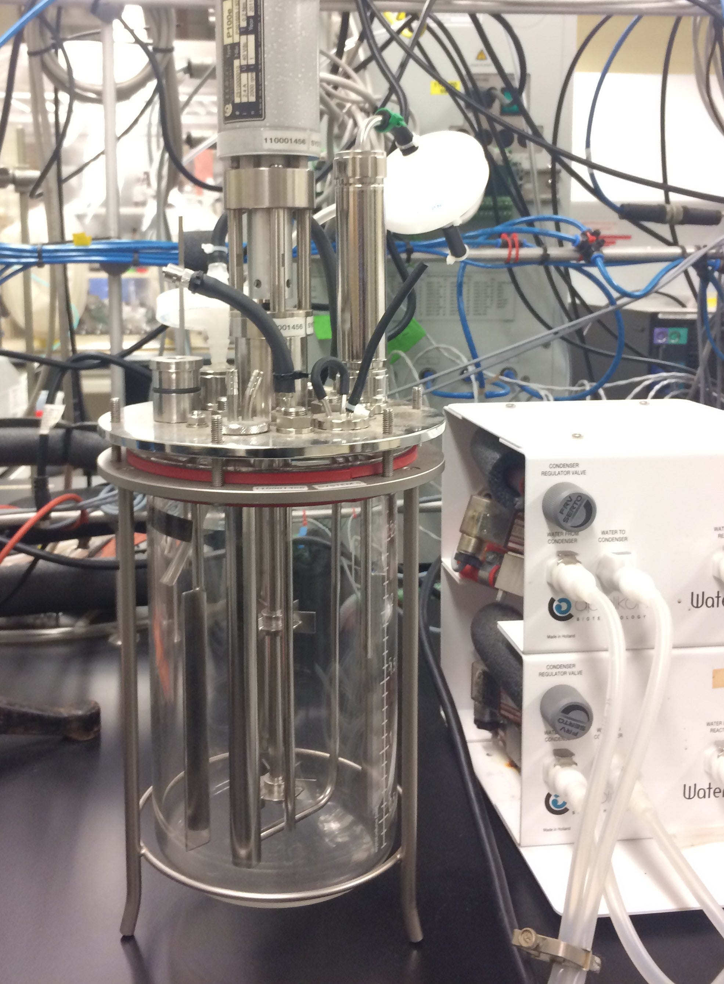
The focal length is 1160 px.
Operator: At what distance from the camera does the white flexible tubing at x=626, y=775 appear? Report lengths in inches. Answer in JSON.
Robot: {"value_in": 23.7}
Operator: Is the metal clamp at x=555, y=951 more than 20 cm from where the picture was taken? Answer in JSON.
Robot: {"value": true}
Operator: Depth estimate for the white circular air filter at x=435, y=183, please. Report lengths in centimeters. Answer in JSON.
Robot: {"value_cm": 65.0}
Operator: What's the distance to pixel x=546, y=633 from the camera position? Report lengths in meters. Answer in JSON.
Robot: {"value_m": 0.654}
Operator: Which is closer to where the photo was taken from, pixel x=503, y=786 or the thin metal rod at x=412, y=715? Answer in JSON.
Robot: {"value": "thin metal rod at x=412, y=715"}
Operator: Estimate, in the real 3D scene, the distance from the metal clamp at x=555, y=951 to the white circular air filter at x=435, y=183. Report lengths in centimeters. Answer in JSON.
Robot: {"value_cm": 40.7}
